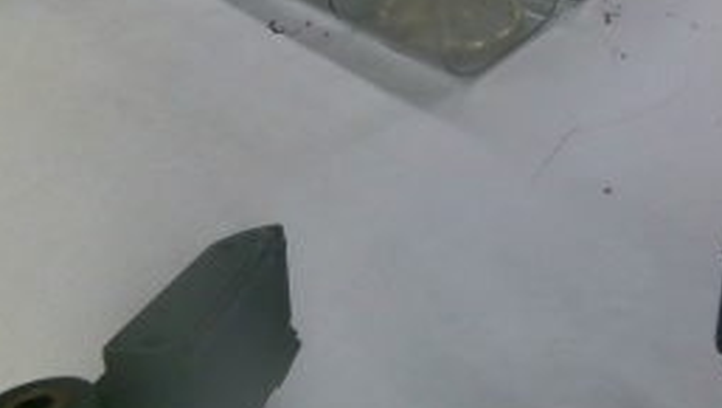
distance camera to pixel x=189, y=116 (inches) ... 8.8
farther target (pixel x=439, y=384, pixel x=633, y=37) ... pixel x=633, y=37
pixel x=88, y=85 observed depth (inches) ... 9.9
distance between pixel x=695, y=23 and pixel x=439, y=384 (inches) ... 6.2
